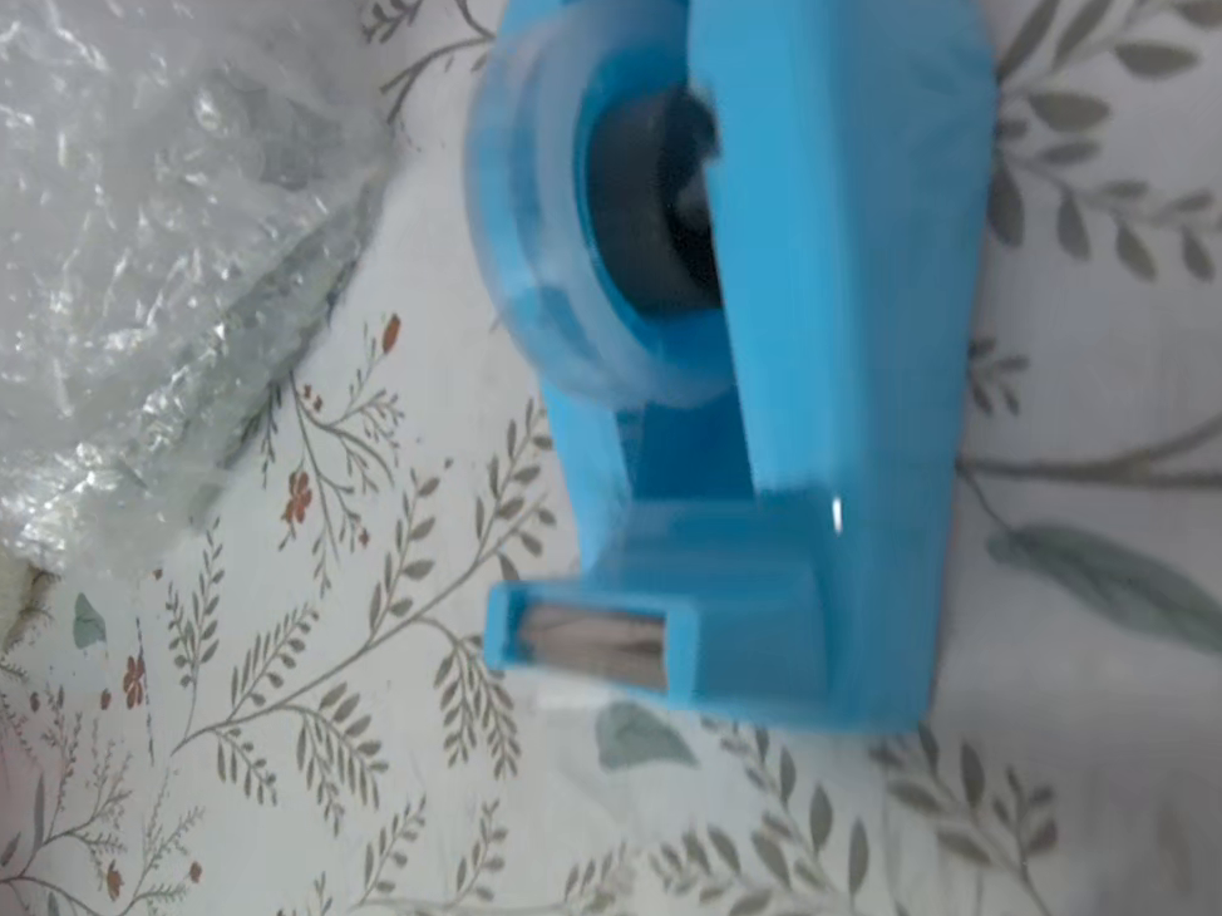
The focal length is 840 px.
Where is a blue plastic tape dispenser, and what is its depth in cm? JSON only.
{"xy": [735, 111], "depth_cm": 8.9}
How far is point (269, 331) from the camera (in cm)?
20.0
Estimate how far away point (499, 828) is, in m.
0.17
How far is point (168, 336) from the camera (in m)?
0.18
